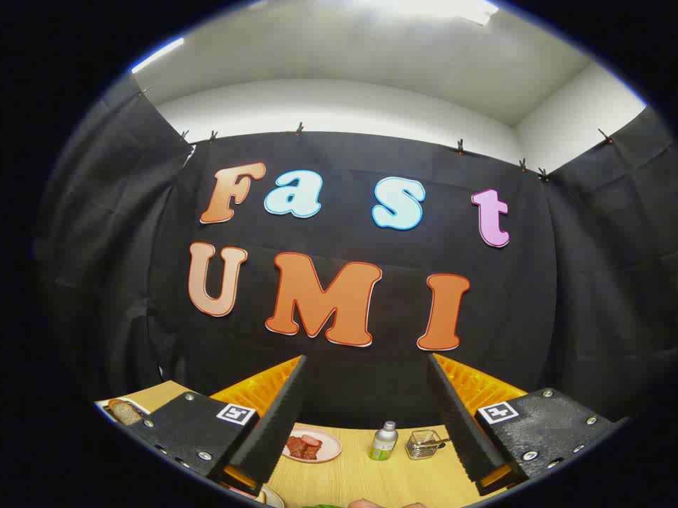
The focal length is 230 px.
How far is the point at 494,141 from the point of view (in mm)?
1354

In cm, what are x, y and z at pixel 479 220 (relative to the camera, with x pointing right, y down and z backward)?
(50.8, -14.8, -73.0)

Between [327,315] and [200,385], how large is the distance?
0.752m

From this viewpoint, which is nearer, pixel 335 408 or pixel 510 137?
pixel 335 408

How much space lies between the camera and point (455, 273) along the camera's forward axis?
27.17 inches

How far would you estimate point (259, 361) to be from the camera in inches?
27.85

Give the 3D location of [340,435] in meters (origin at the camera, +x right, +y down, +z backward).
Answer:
(-0.025, 0.668, -0.522)

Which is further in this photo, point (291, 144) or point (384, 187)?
point (291, 144)

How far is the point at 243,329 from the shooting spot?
2.435 ft

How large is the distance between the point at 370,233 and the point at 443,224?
260mm

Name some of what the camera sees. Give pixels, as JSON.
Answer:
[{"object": "wire basket", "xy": [424, 443]}, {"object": "wooden table", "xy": [350, 476]}, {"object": "small bottle", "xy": [383, 441]}, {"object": "pink plate", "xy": [329, 449]}]

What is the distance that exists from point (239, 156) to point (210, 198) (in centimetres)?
26.4

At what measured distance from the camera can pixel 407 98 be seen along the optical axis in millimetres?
1446

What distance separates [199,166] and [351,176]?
0.824 m

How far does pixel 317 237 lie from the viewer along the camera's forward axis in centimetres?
77.1

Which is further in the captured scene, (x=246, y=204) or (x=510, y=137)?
(x=510, y=137)

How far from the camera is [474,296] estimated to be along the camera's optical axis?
663mm

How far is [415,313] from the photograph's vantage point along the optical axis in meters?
0.673
